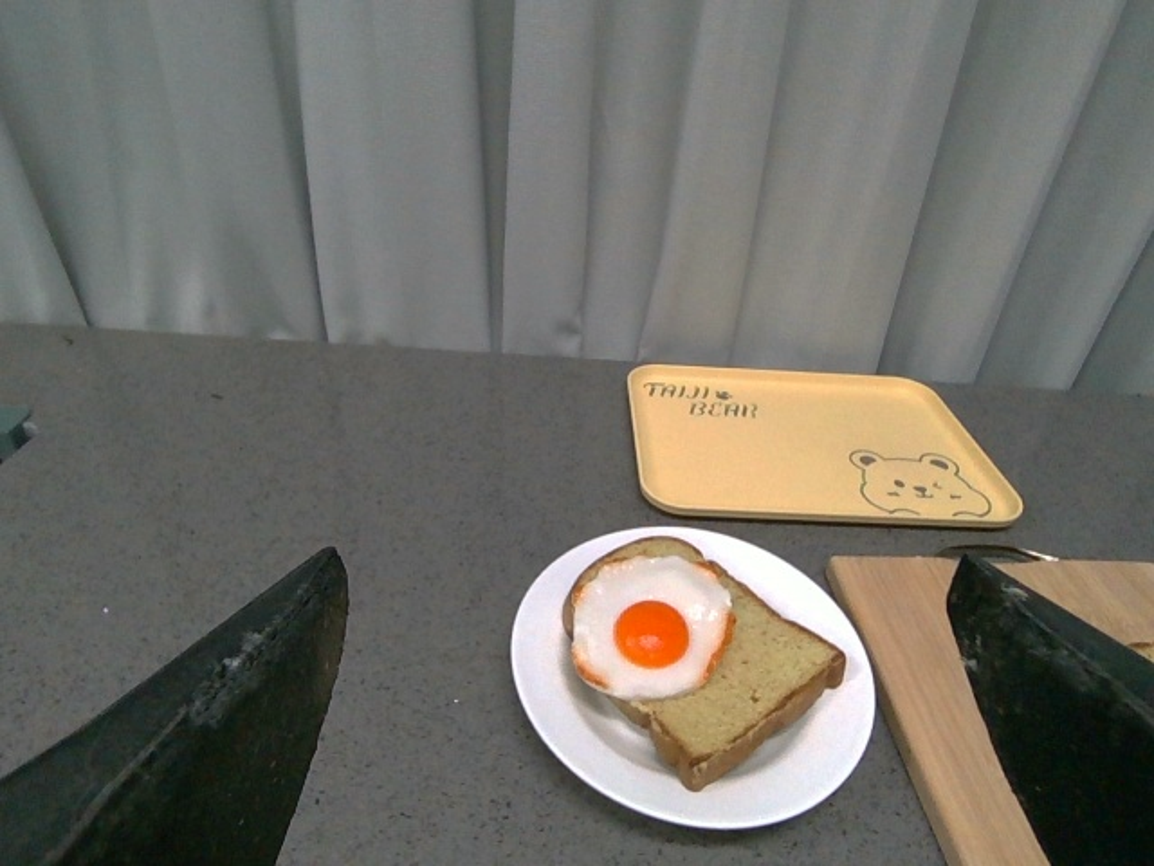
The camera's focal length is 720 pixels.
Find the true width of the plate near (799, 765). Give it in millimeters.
Close to 197 mm.
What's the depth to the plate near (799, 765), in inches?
Roughly 14.1 in from the viewpoint.
